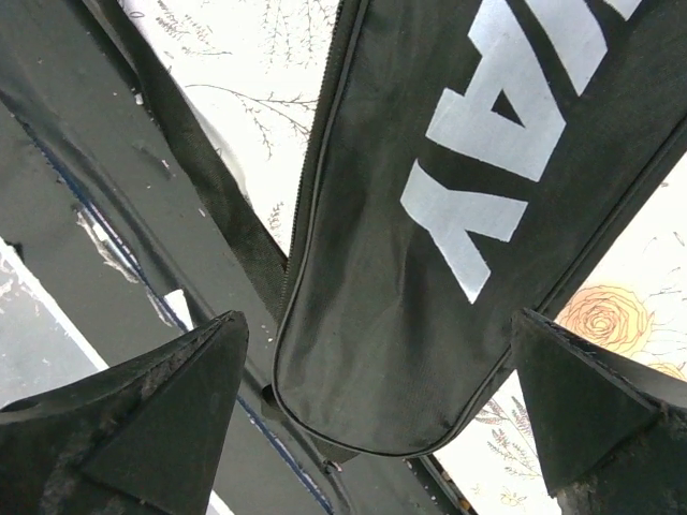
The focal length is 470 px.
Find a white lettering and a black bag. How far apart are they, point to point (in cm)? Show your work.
White lettering: at (450, 211), depth: about 20.1 cm
Black bag: at (513, 115), depth: about 18.2 cm
Difference across the image: about 4.2 cm
Depth difference = 20.1 - 18.2 = 1.9 cm
Straight-line distance = sqrt(difference across the image^2 + depth difference^2) = sqrt(4.2^2 + 1.9^2) = 4.6 cm
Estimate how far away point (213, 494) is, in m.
0.28
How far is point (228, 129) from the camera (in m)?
0.21
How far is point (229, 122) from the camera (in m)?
0.21
